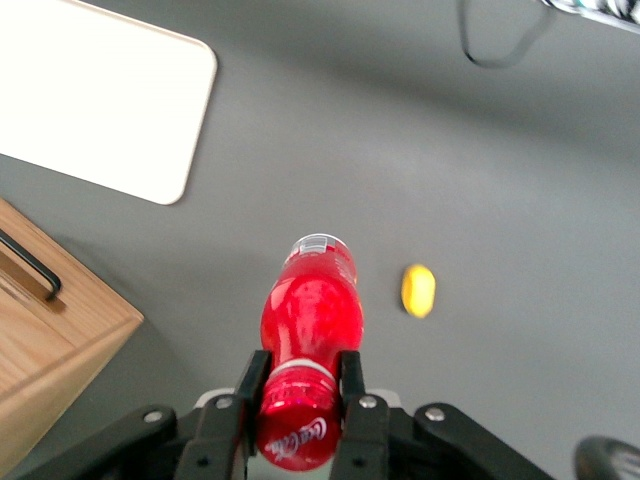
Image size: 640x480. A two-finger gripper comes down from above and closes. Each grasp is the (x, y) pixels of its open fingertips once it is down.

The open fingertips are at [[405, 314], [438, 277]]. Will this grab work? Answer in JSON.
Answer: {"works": true}

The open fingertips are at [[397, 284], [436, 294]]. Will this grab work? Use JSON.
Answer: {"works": true}

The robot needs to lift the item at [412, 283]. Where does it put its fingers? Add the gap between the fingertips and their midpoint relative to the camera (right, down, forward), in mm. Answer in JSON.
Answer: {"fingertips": [[397, 287], [435, 291]], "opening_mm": 65, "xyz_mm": [156, 83, 656]}

